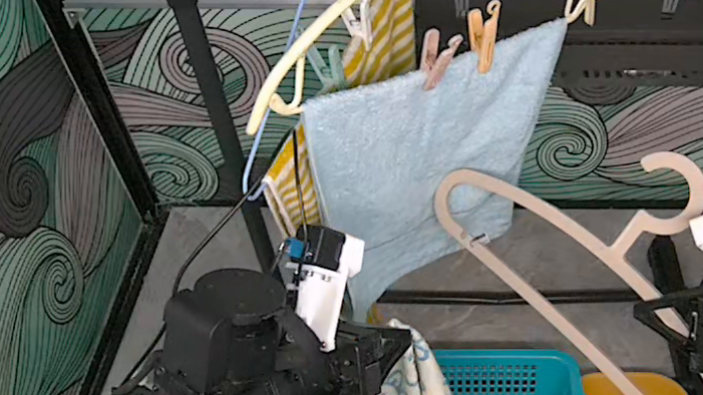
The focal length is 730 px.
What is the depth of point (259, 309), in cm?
45.2
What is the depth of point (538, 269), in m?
1.153
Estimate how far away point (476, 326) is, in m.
1.086
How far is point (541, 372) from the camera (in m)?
0.932
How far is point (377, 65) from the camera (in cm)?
75.3
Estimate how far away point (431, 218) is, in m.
0.844
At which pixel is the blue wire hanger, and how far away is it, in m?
(286, 54), 0.553 m
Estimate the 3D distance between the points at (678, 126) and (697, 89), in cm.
7.0
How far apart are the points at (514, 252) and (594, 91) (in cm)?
27.8
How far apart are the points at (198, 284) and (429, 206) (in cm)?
40.7
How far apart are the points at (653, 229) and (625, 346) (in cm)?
39.1
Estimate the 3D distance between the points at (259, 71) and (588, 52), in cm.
54.9
